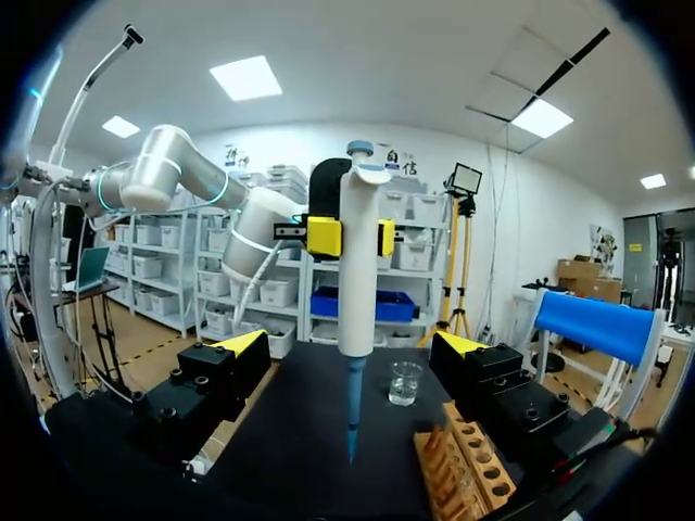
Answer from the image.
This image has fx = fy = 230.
Comparing how far the spot at pixel (228, 299) and the spot at pixel (495, 342) are from the camera, the nearer is the spot at pixel (228, 299).
The spot at pixel (163, 310) sits 2.0 m from the camera.
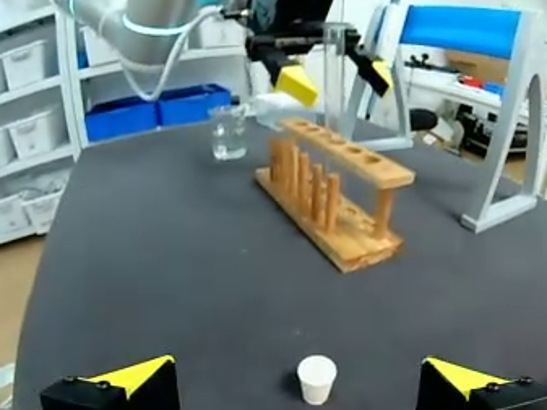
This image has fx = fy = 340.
Comparing how far the spot at pixel (103, 89) and the spot at pixel (512, 75) are from the camera, the nearer is the spot at pixel (512, 75).
The spot at pixel (111, 143) sits 0.8 m from the camera.
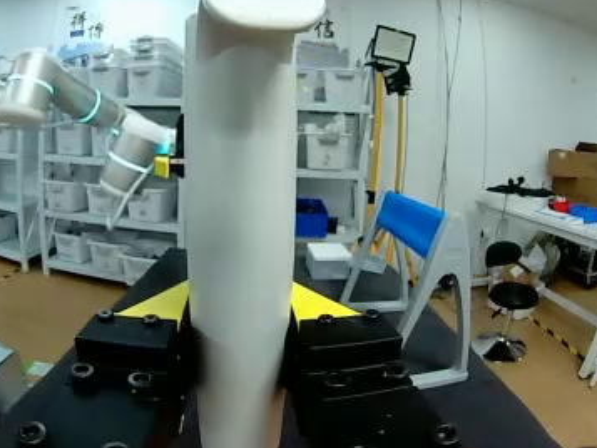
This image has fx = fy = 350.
Comparing how far the spot at pixel (17, 251) and the spot at pixel (477, 54) are from the camera, the nearer is the spot at pixel (17, 251).
The spot at pixel (44, 258) sits 2.2 m from the camera.
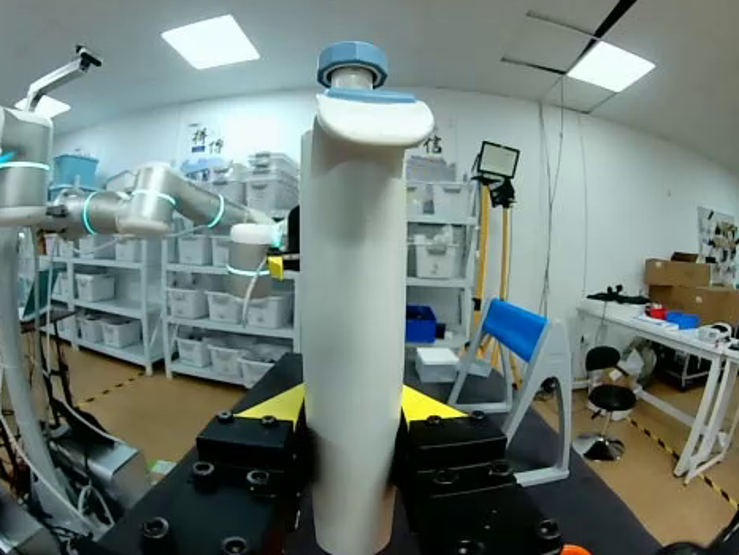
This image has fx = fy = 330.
Comparing how far the spot at pixel (541, 48) and the spot at pixel (127, 154) are from the camera, the nearer is the spot at pixel (541, 48).
The spot at pixel (113, 302) sits 2.6 m from the camera.
